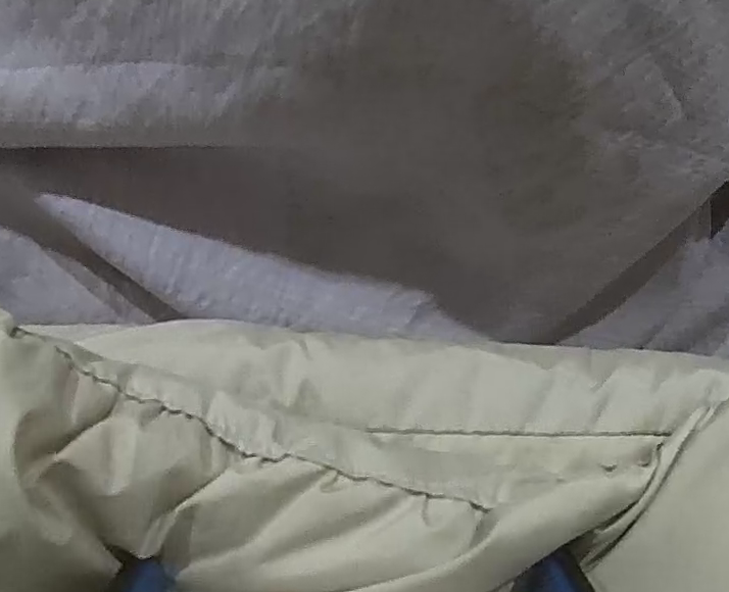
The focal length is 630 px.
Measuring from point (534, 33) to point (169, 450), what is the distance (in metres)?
0.104

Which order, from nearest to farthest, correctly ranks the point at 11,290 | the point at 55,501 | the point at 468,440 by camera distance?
the point at 55,501, the point at 468,440, the point at 11,290

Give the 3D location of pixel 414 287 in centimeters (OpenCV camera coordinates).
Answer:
(1.2, -0.2, 15.3)

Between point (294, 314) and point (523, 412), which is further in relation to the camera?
point (294, 314)

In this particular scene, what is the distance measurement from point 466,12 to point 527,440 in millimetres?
82

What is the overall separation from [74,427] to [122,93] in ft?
0.219

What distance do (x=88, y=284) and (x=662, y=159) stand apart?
0.466ft

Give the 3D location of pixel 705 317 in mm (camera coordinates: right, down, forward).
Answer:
(104, 3, 172)

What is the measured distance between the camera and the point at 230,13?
0.109m

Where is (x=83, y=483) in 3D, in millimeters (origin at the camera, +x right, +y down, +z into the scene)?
(-44, 28, 88)

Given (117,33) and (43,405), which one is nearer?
(43,405)

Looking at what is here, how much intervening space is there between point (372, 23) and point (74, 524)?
0.103m

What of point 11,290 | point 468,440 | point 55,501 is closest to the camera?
point 55,501

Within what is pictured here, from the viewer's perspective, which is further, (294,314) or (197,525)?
(294,314)

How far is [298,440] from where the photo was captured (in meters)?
0.097

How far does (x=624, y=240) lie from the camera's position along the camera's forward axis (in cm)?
15.1

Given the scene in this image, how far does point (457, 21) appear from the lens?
113 millimetres

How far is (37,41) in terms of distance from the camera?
0.357 ft

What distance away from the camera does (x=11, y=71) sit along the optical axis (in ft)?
0.363

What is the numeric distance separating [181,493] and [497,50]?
102mm

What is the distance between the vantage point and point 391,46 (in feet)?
0.379

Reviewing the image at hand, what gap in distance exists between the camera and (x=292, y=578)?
0.311 ft

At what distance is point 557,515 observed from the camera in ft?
0.316
